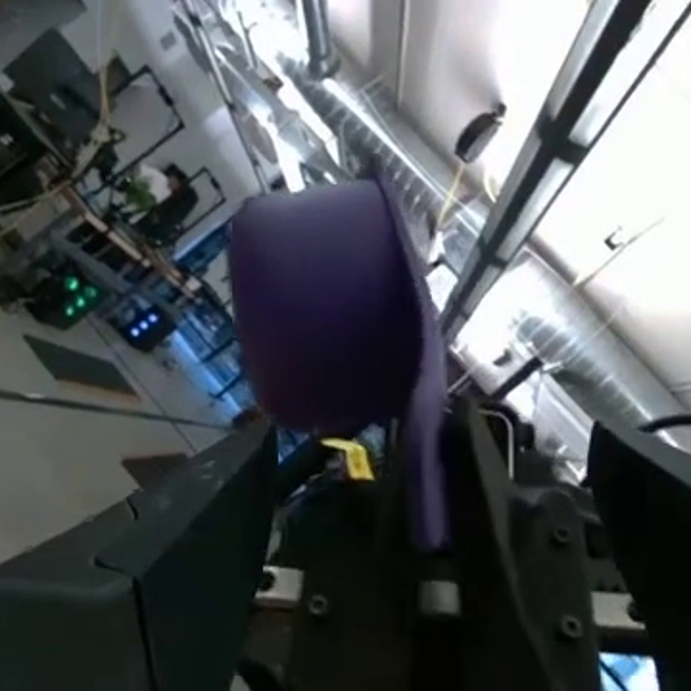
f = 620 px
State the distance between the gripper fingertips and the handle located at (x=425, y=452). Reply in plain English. From the fingertips, the distance to the handle located at (x=425, y=452) comes to 0.004 metres.
